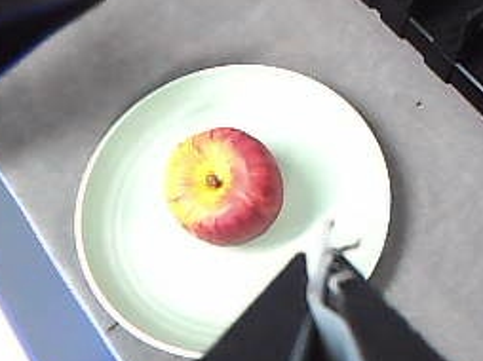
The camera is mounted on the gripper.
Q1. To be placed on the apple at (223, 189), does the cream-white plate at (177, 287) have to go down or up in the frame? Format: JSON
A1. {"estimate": "up"}

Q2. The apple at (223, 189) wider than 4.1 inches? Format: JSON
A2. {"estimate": false}

